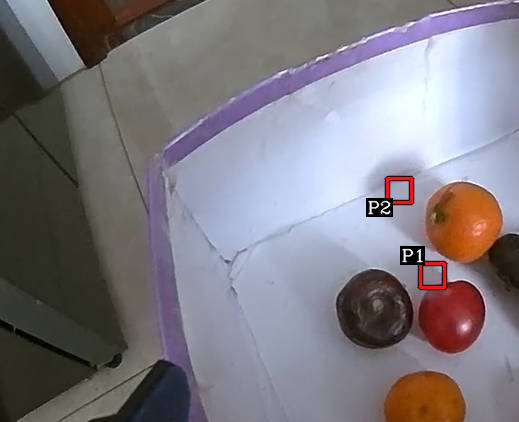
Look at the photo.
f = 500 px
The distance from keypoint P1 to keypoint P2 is 6 cm.
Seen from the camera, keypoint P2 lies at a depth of 31 cm.
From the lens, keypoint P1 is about 27 cm away.
